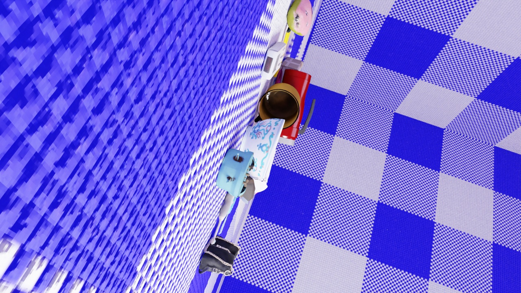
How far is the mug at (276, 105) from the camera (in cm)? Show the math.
Edges: (283, 82), (283, 129)
Physical span across the view ≈ 11.7 cm
Span in pixels = 129 - 82 = 47 px
Focal length ≈ 370 px
Depth = focal length · physical span / span in pixels = 370 · 11.7 / 47 = 92.1 cm
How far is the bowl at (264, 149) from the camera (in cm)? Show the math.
Edges: (271, 118), (254, 179)
Physical span across the view ≈ 14.6 cm
Span in pixels = √((271 - 254)² + (179 - 118)²) = 63 px
Depth = focal length · physical span / span in pixels = 370 · 14.6 / 63 = 85.7 cm
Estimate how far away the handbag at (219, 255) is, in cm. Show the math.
Edges: (217, 235), (205, 272)
Physical span across the view ≈ 8.9 cm
Span in pixels = √((217 - 205)² + (272 - 235)²) = 39 px
Depth = focal length · physical span / span in pixels = 370 · 8.9 / 39 = 84.4 cm
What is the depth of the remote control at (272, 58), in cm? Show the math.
Edges: (279, 41), (266, 79)
Physical span across the view ≈ 8.4 cm
Span in pixels = √((279 - 266)² + (79 - 41)²) = 40 px
Depth = focal length · physical span / span in pixels = 370 · 8.4 / 40 = 77.7 cm
